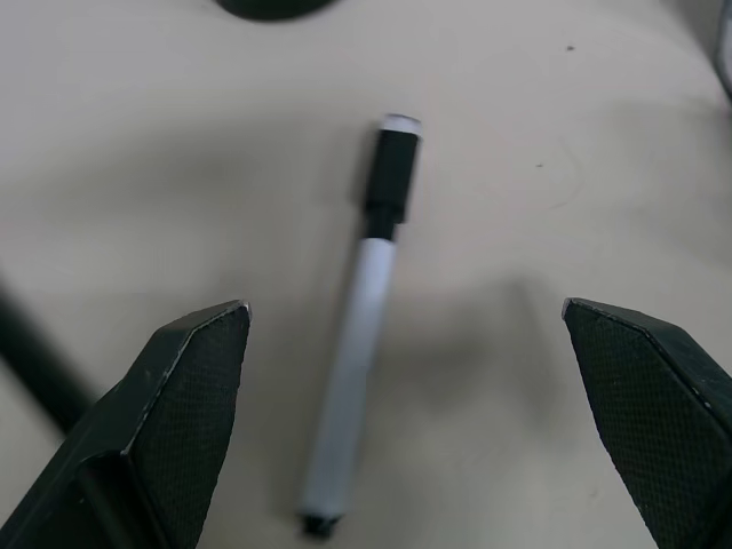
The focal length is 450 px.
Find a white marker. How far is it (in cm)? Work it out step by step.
Pixel: (364, 300)
Edge pixels: (339, 322), (380, 331)
Apparent size = sqrt((380 - 339)**2 + (331 - 322)**2) = 42 px
True size ~ 1.1 cm
Distance from the camera = focal length * true size / apparent size = 450 * 1.1 / 42 = 11.8 cm
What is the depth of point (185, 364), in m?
0.069
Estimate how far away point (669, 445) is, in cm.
6.6
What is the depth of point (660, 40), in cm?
15.5
